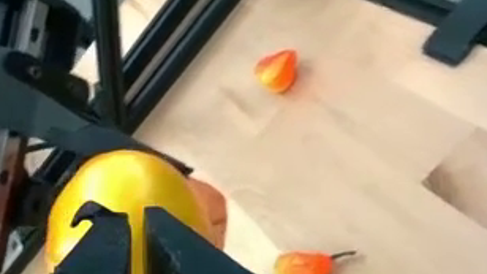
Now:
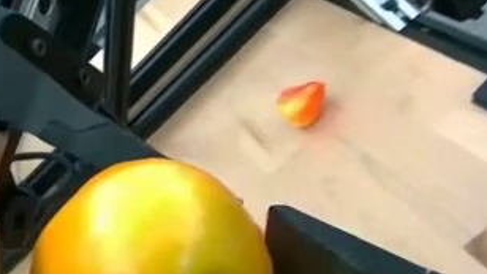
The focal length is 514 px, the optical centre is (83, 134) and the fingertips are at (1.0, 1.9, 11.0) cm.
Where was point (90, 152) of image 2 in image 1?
[83, 147]
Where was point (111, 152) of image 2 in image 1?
[98, 145]
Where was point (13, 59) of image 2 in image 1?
[16, 85]
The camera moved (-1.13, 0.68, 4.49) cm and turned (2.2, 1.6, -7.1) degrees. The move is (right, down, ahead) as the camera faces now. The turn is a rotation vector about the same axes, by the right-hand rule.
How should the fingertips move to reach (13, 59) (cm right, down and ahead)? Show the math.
Match in image 1: (16, 85)
Lens distortion: small
With the camera's turn undone = (16, 85) rotated by (-2.2, -1.6, 7.1) degrees = (7, 96)
Shift in y = 96 − 59 = 37 px
Pixels from centre = 96 − 134 = -38 px
Depth = (focal length × move down − pixels from centre × move ahead) ÷ shift = (514 × 0.68 − (-38) × 4.49) ÷ 37 = (349.52 − (-170.62)) ÷ 37 = 520.14 ÷ 37 = 14.1 cm
Right of the camera = (x − centre x) × depth ÷ focal length = (13 − 83) × 14.1 ÷ 514 = -1.9 cm
Down from the camera = (y − centre y) × depth ÷ focal length = (59 − 134) × 14.1 ÷ 514 = -2.1 cm
From the fingertips = (right, down, depth) − fingertips = (-1.9, -2.1, 14.1) − (1.0, 1.9, 11.0) = (-2.9, -4.0, 3.1) cm
If I closed now, would that point be between the fingertips? no
